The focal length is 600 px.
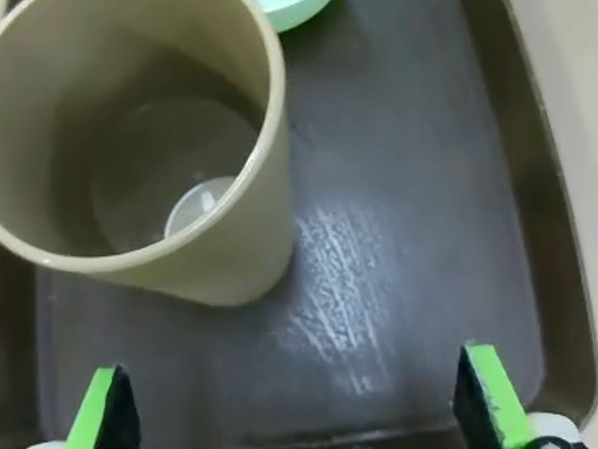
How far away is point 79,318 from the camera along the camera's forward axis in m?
0.28

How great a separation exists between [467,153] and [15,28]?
223 millimetres

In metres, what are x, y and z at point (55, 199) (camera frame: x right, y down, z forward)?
(-0.079, -0.007, 0.183)

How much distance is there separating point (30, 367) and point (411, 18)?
276 millimetres

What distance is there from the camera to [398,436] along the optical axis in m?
0.26

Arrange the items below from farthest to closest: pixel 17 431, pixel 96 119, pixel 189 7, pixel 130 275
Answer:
pixel 17 431, pixel 96 119, pixel 189 7, pixel 130 275

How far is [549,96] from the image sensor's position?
0.30 m

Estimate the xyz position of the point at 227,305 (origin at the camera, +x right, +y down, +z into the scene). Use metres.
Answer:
(-0.032, 0.036, 0.264)

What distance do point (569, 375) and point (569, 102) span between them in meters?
0.15

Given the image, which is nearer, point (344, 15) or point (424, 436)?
point (424, 436)

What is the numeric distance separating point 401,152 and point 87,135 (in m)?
0.16

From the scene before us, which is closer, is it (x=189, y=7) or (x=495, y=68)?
(x=189, y=7)

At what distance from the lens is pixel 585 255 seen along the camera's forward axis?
0.920 ft

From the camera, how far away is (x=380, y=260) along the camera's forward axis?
28.3 cm

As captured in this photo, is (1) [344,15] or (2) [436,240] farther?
(1) [344,15]

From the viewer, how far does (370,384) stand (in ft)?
0.88

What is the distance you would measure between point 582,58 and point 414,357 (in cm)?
19.4

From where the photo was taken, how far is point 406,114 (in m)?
0.30

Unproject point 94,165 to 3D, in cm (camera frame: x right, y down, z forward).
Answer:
(-7.5, -2.1, 20.9)

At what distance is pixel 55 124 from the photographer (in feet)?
0.59

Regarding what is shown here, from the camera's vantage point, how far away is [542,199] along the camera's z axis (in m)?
0.27

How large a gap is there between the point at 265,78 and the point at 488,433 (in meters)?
0.10

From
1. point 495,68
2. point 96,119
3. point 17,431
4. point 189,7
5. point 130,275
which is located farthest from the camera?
point 495,68
